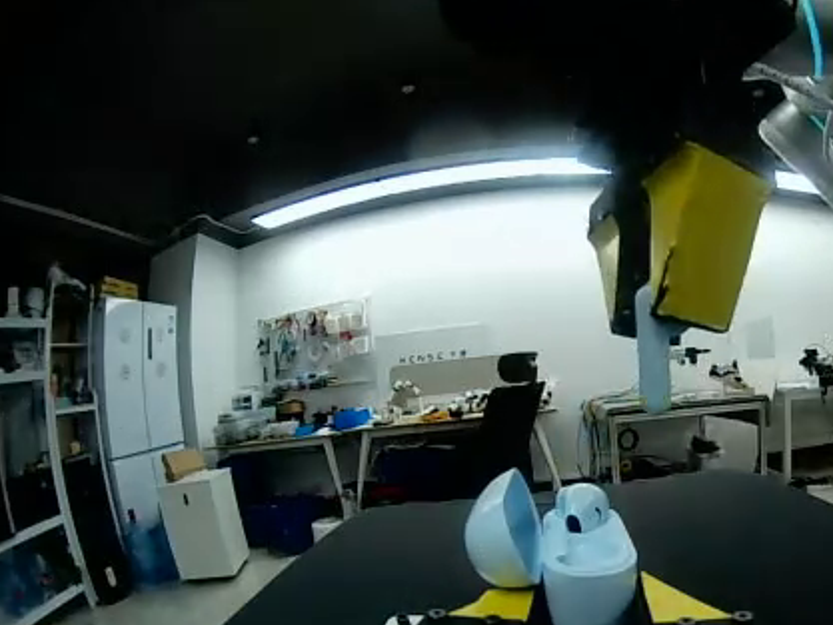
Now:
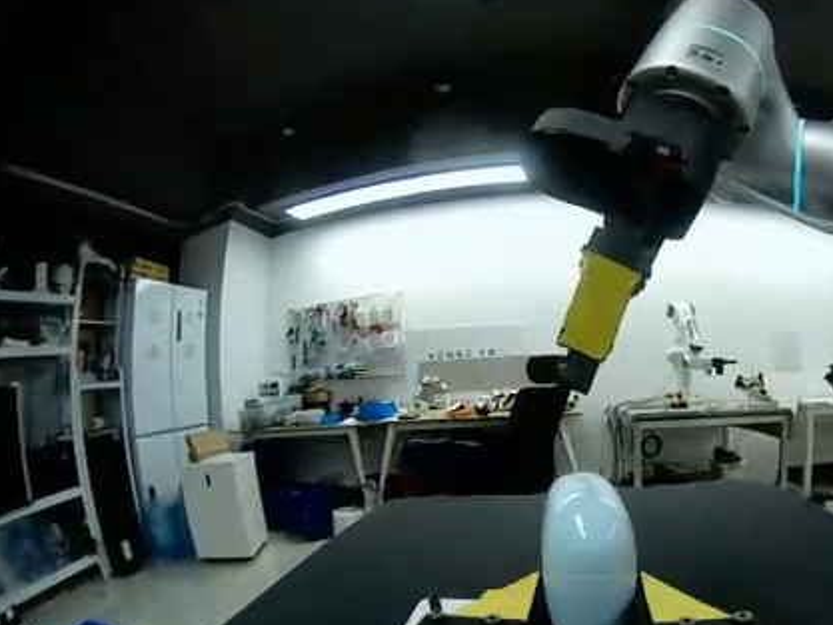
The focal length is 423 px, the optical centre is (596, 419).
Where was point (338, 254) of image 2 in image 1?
[306, 262]
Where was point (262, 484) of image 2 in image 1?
[240, 500]
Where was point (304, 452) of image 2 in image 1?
[280, 465]
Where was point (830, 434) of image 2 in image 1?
[807, 418]
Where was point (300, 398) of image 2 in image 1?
[274, 410]
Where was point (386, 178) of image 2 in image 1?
[353, 182]
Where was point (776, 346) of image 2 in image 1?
[749, 333]
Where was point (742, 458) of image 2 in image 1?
[719, 447]
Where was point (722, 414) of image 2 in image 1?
[698, 404]
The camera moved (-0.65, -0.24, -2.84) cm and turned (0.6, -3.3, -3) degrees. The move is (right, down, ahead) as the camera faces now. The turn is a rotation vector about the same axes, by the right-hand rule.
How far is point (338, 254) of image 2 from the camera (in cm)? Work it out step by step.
Match in image 1: (306, 262)
Lens distortion: too large to triangulate
Estimated depth ≈ 292.2 cm
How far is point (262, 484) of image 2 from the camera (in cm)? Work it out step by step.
Match in image 1: (240, 500)
Lens distortion: too large to triangulate
Estimated depth ≈ 243.0 cm
